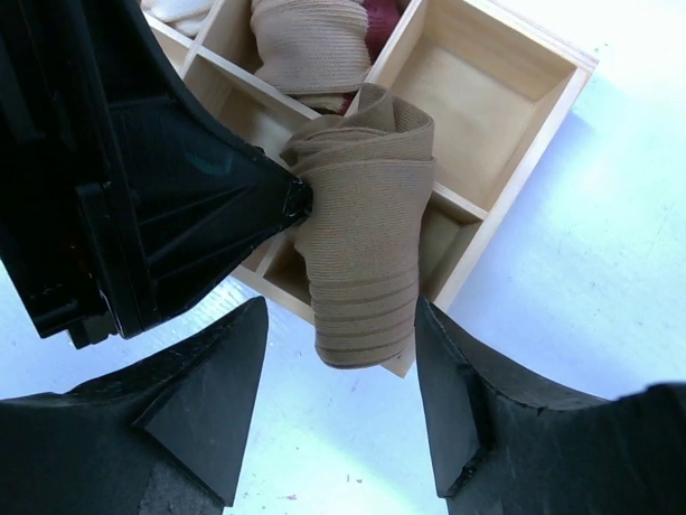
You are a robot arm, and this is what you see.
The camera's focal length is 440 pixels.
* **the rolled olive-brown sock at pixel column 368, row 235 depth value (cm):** 16.5
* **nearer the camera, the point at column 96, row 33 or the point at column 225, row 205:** point at column 96, row 33
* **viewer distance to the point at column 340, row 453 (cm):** 25.5
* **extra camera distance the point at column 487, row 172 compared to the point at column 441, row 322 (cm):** 11.6
